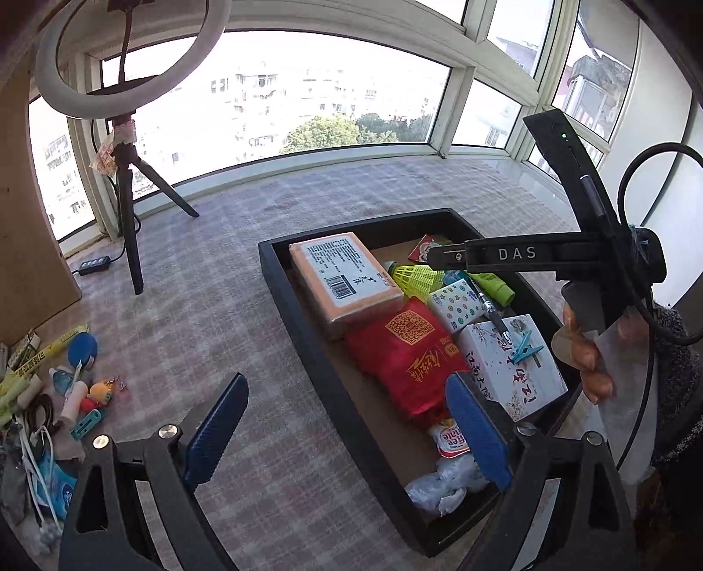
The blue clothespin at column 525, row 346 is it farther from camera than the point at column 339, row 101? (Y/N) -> N
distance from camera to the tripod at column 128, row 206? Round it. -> 9 inches
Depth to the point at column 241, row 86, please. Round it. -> 14 inches
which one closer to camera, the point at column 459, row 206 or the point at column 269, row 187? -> The point at column 269, row 187
